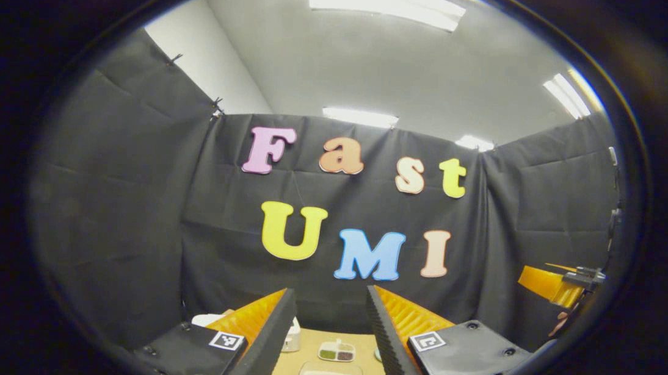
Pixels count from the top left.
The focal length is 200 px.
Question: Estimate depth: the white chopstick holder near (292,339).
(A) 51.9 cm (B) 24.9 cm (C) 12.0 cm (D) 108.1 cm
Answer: (A) 51.9 cm

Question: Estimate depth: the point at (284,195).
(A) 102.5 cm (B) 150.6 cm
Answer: (A) 102.5 cm

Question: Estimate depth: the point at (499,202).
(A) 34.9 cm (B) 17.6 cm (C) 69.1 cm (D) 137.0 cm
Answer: (C) 69.1 cm

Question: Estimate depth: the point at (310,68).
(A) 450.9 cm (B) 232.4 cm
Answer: (B) 232.4 cm

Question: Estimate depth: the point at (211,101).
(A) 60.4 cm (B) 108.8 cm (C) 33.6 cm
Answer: (B) 108.8 cm

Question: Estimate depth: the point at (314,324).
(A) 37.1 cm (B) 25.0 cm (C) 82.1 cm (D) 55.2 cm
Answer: (C) 82.1 cm

